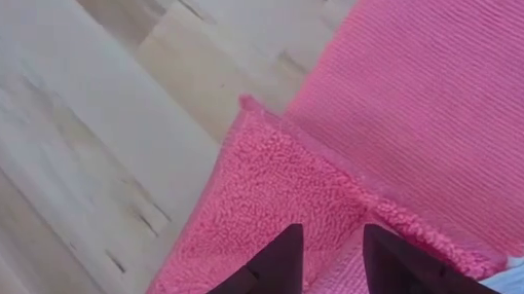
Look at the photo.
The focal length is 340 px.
To line the gripper up with the white label at 522,268 in its own frame, it must move 1.6 cm down.
Relative to my fingers, the white label at 522,268 is on my right.
Along the camera's viewing axis, the white label at 522,268 is 11.8 cm out.
